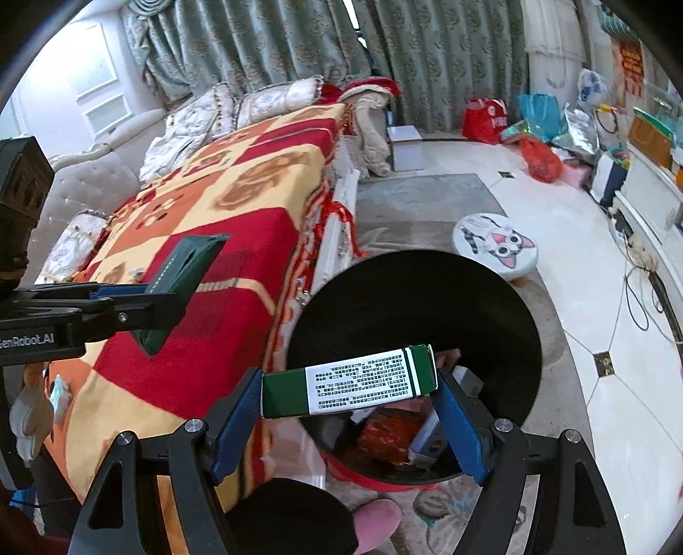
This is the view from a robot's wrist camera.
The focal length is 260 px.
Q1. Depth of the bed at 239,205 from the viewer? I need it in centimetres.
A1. 36.6 cm

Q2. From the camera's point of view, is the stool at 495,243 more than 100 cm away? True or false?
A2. false

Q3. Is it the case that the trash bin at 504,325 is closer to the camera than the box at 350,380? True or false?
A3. false

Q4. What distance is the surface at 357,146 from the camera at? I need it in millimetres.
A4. 1138 mm

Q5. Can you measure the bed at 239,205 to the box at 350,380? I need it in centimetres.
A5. 35.9 cm

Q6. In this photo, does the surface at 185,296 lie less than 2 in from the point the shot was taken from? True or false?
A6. false

